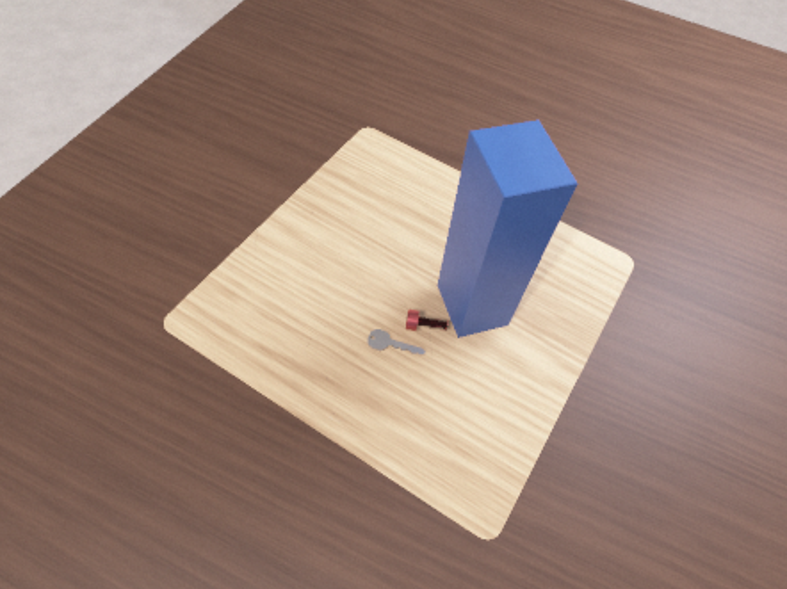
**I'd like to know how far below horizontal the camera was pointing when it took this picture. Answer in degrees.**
57°

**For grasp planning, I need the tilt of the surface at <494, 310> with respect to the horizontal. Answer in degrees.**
90°

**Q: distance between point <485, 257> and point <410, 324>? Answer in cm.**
11.7 cm

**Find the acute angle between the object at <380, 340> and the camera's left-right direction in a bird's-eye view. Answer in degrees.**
17°

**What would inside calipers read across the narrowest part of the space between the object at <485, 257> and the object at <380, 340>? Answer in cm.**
3.4 cm

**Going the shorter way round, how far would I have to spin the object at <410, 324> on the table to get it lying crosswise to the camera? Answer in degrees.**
9°

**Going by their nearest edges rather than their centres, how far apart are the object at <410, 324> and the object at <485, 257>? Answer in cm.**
0.6 cm

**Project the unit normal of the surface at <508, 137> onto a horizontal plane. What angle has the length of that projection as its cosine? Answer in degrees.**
90°

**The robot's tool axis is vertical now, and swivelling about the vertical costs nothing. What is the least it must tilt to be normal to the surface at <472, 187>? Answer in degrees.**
90°

